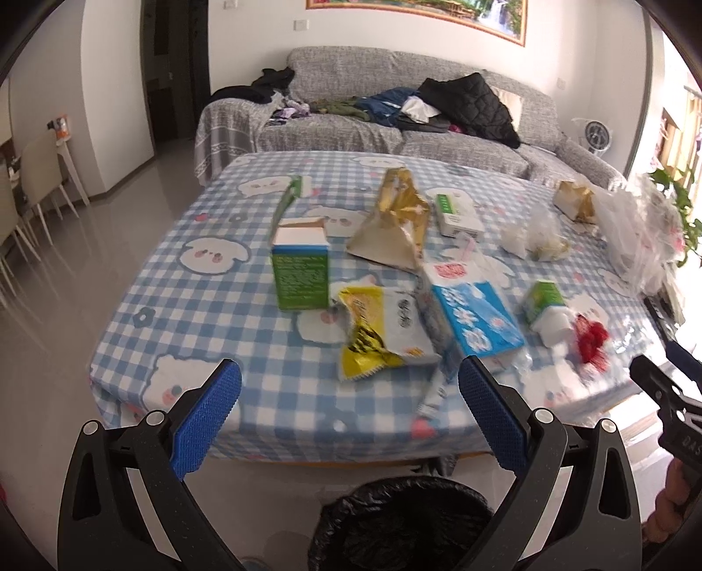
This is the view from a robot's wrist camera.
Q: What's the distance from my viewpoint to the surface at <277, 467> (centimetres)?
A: 52.6cm
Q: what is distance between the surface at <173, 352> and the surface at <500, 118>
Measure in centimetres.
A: 164.6cm
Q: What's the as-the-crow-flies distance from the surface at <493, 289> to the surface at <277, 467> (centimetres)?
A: 60.2cm
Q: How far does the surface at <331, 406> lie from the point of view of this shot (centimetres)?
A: 19.4cm
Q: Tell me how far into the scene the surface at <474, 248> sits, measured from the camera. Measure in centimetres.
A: 34.7cm
